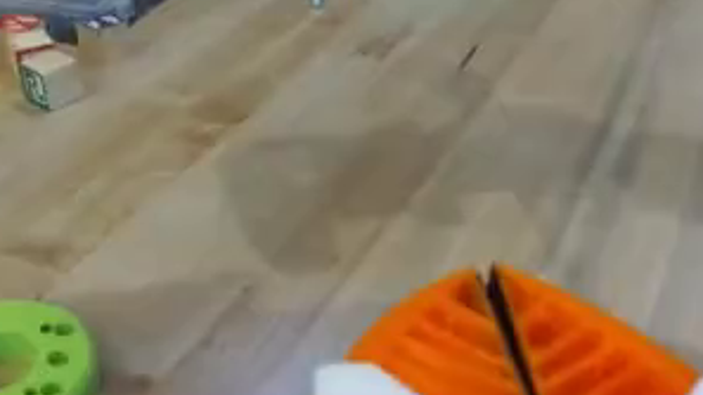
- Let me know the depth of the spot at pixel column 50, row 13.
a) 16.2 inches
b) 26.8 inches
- b) 26.8 inches
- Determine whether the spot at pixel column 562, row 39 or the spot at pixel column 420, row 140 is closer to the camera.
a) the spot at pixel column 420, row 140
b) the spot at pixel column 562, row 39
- a) the spot at pixel column 420, row 140
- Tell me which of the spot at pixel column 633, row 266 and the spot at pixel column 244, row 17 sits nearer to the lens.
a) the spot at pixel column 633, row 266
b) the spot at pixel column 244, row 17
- a) the spot at pixel column 633, row 266
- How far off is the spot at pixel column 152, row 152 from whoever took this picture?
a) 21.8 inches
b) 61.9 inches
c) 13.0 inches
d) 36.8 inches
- a) 21.8 inches
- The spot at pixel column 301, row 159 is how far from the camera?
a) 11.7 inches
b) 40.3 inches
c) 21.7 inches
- c) 21.7 inches
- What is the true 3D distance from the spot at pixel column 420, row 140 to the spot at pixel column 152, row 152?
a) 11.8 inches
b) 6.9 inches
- b) 6.9 inches
